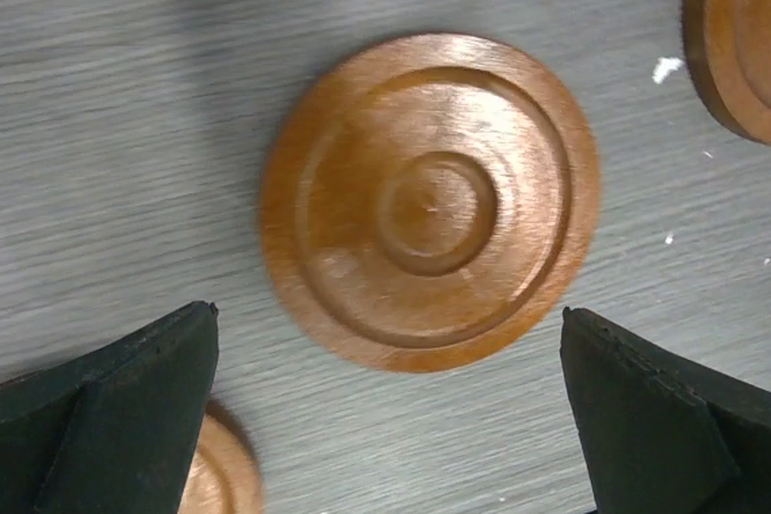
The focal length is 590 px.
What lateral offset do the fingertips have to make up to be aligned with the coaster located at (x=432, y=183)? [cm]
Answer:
right by 1.3 cm
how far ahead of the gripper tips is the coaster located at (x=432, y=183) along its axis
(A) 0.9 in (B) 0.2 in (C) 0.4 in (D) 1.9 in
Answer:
D
